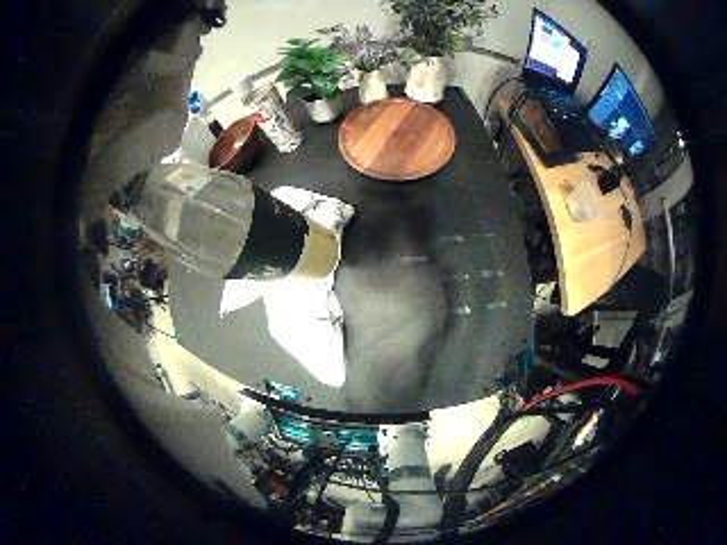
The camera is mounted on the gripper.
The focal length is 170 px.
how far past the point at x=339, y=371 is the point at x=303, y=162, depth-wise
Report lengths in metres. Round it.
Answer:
0.14 metres
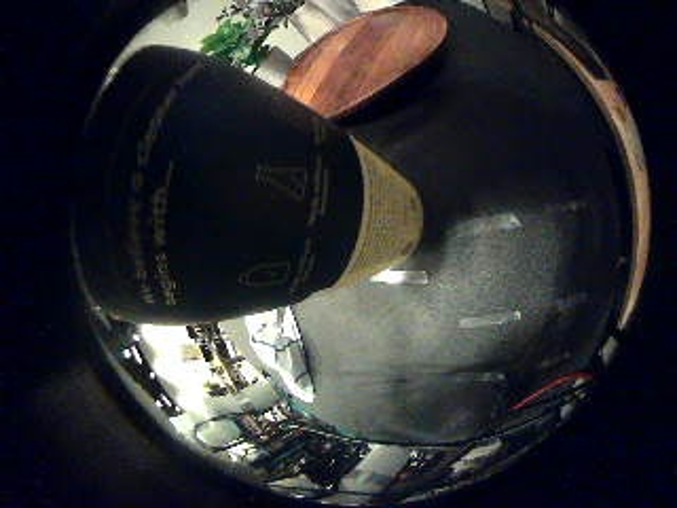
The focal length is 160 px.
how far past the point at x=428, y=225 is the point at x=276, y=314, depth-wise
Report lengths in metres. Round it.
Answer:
0.05 metres
